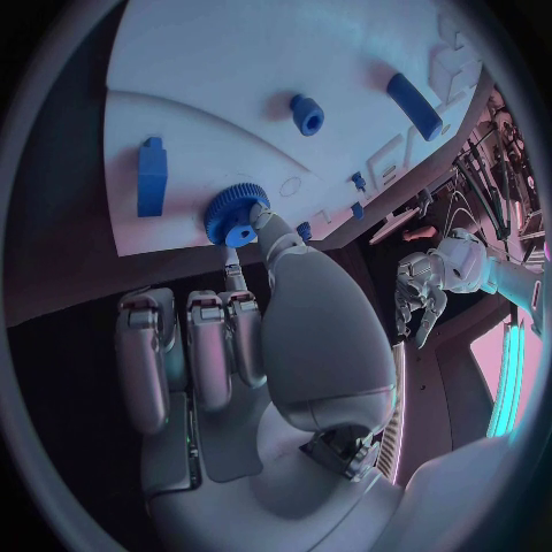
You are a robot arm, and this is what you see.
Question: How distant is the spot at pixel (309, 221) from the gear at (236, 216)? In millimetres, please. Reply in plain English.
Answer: It comes to 153mm.

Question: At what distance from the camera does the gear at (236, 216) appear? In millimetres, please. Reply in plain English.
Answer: 117mm, roughly.

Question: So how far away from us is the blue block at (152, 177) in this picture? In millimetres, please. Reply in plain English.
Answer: I'd estimate 45mm.

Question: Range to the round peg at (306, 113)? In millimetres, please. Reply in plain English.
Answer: I'd say 52mm.

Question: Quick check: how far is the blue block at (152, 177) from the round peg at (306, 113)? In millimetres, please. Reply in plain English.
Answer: Estimated: 66mm.

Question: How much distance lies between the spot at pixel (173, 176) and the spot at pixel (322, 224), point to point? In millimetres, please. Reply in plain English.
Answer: Roughly 263mm in a straight line.

